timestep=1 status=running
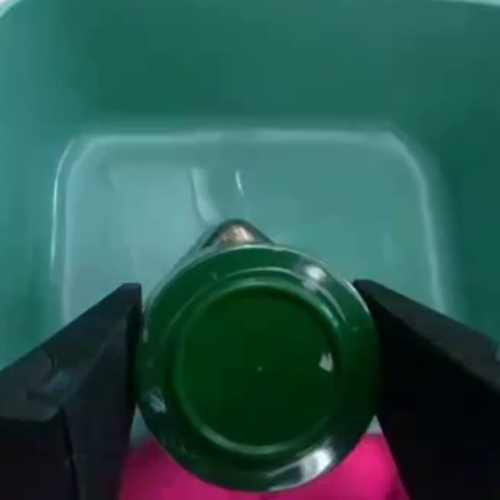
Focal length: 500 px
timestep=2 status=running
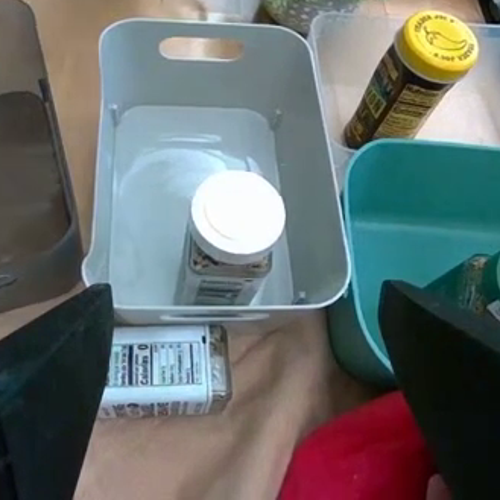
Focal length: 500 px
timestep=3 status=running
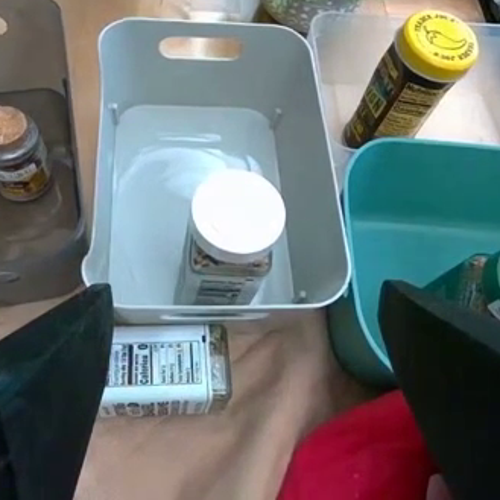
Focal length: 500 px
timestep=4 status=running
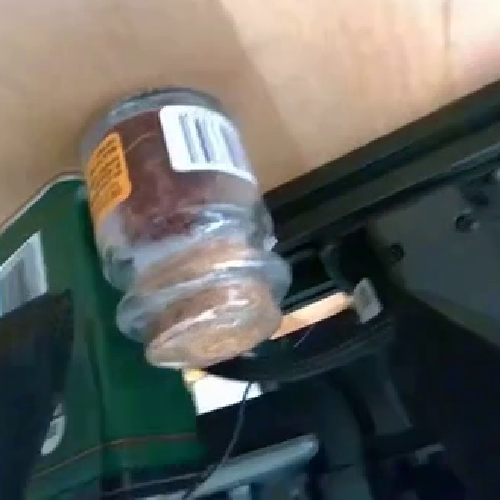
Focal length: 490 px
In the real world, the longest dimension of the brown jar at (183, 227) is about 66 mm.
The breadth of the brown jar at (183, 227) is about 39 mm.
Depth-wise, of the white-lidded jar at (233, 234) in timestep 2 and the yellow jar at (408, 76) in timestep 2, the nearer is the white-lidded jar.
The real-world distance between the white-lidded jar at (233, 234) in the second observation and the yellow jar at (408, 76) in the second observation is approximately 173 mm.
